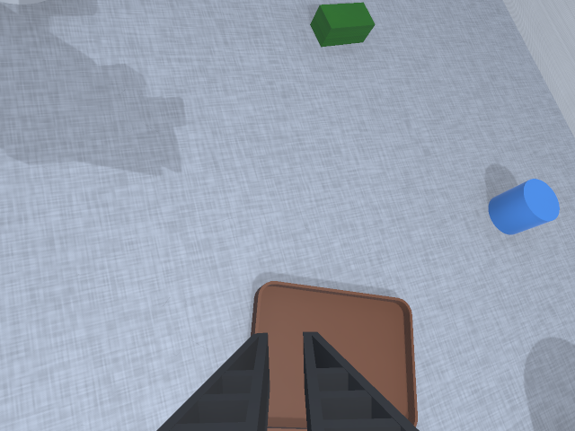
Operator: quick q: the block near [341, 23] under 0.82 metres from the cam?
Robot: Yes.
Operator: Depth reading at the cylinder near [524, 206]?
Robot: Its depth is about 0.353 metres.
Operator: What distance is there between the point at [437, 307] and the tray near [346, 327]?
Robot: Around 0.087 metres.
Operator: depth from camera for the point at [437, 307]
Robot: It's 0.332 metres away.
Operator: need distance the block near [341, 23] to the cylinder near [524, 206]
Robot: My estimate is 0.232 metres.
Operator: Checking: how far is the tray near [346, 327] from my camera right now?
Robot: About 0.297 metres from the camera.
